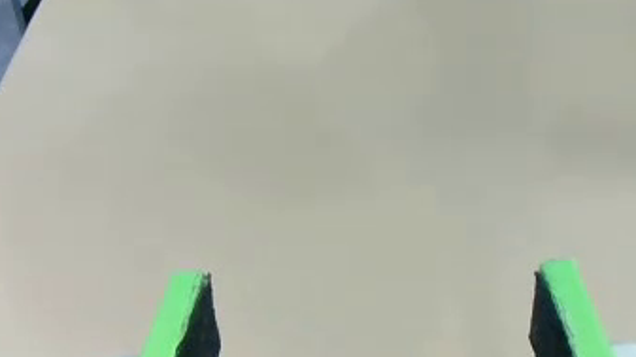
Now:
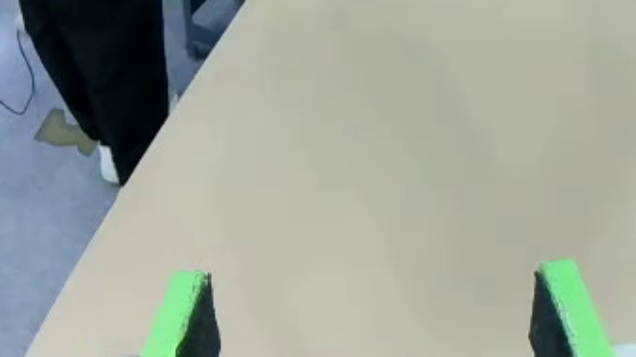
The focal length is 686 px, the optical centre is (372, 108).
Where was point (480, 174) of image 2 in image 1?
[363, 169]
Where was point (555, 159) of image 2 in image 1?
[456, 133]
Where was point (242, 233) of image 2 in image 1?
[73, 300]
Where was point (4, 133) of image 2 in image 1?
out of view
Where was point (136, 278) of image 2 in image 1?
out of view
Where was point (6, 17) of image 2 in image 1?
out of view
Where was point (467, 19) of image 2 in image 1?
out of view
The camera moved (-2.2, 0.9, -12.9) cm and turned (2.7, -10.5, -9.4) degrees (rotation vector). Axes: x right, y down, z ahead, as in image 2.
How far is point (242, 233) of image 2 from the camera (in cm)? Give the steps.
In image 1: (73, 300)
Lens distortion: too large to triangulate
Estimated depth: about 51.0 cm
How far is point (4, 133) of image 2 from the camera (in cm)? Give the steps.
In image 1: out of view, so can't triangulate
Estimated depth: about 170.5 cm
